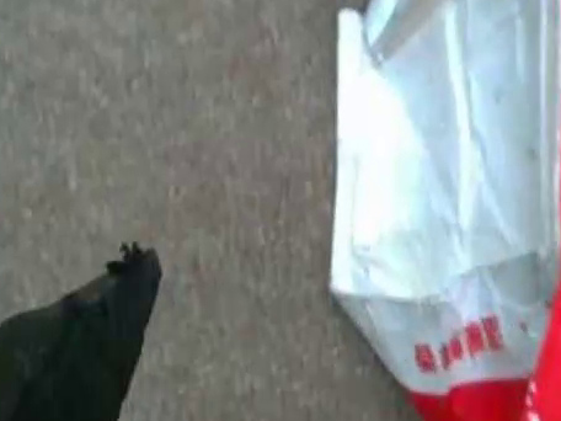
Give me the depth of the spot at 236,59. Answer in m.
0.213 metres.

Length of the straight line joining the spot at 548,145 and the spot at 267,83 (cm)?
9.5 centimetres.

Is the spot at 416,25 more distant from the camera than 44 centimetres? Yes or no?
No.

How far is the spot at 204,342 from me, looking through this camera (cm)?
19.8 centimetres.

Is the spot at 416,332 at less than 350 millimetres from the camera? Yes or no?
Yes.

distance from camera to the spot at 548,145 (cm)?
16.3 centimetres.

